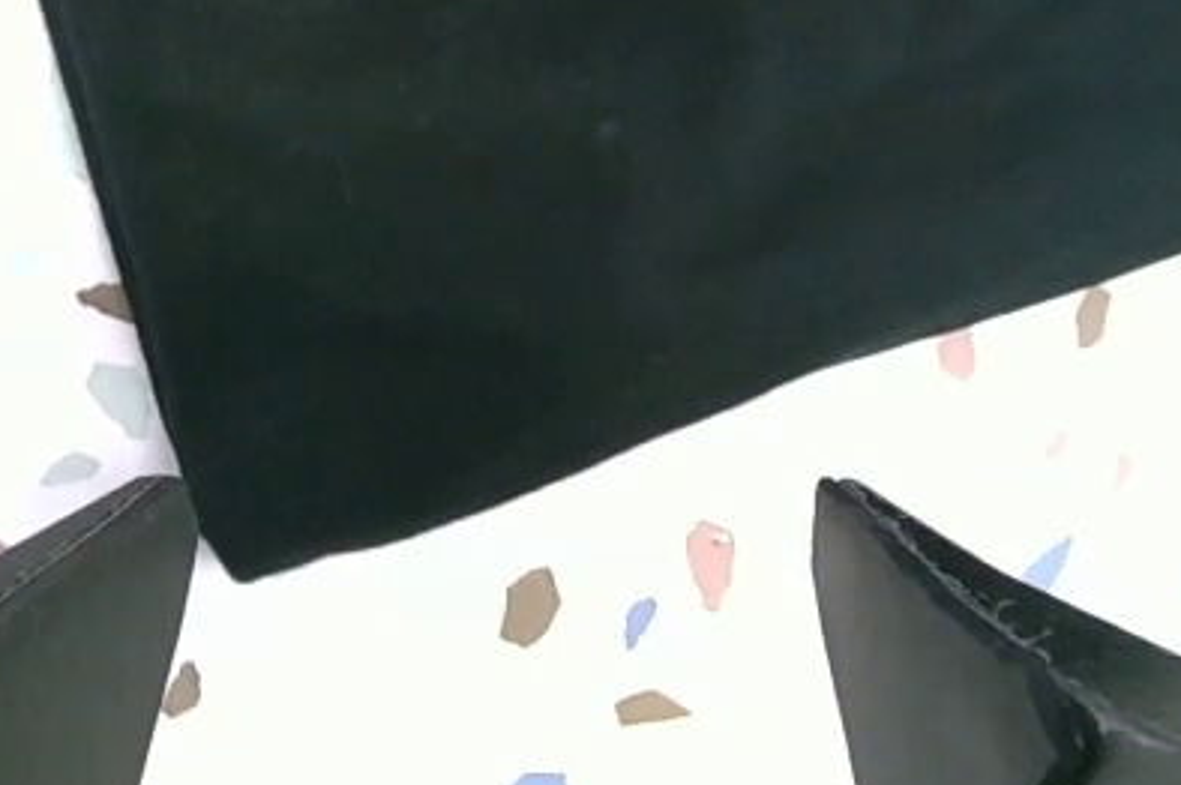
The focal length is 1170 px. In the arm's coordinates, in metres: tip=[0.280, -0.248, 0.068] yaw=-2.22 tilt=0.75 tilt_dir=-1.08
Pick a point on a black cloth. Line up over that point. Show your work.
Black cloth: at (612, 7)
Going straight down, the gripper lands at: (386, 397)
Offset right in the picture ~ 0.040 m
Offset up in the picture ~ 0.067 m
Picture right, in the arm's axes = (cos(yaw), sin(yaw)) = (cos(-2.22), sin(-2.22)) = (-0.605, -0.797)
Picture up, in the arm's axes = (-sin(yaw), cos(yaw)) = (0.797, -0.605)
Move = offset right * picture right + offset up * picture up = 0.040 * (-0.605, -0.797) + 0.067 * (0.797, -0.605) = (0.029, -0.072) m
New position = tip + move = (0.280, -0.248) + (0.029, -0.072) = (0.309, -0.320) m
Length of the move = sqrt(0.029**2 + (-0.072)**2) = 0.078 m
Already lined up (within 0.02 m)? 0.078 >= 0.02, so no
